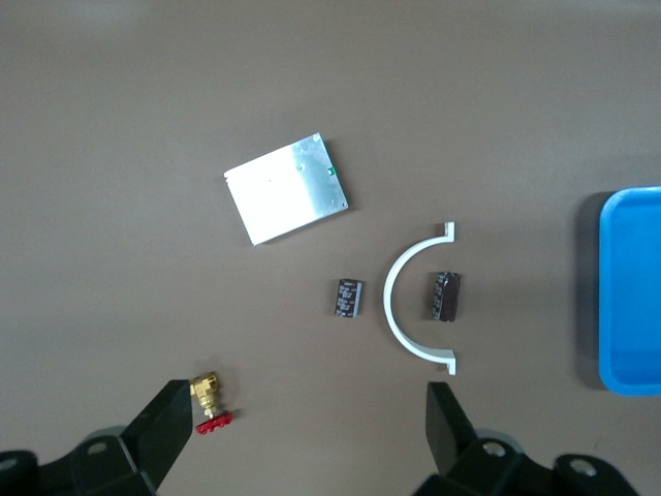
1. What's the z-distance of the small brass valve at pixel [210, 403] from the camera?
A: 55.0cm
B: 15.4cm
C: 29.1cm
A
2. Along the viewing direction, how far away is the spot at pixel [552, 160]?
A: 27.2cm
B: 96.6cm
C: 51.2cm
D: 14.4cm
C
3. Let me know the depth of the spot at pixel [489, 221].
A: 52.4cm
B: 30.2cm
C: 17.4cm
A
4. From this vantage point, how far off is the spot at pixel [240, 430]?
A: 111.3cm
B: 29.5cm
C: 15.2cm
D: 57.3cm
D
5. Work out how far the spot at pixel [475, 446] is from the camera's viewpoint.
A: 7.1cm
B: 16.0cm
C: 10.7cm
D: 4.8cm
C
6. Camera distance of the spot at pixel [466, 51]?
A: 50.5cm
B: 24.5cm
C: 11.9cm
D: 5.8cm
A
